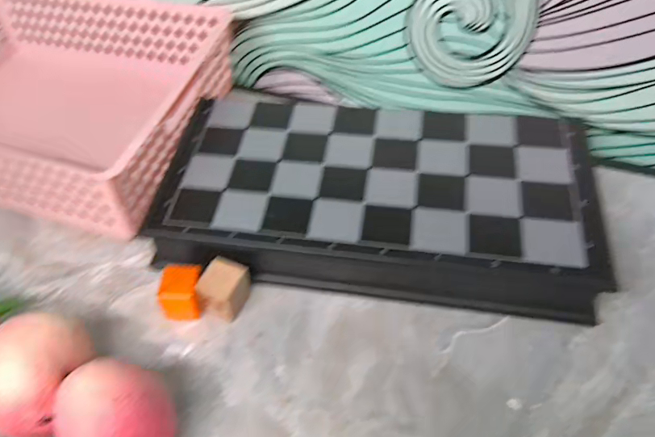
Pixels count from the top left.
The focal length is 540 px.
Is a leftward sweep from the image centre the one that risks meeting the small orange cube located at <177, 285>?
yes
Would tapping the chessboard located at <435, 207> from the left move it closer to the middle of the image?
no
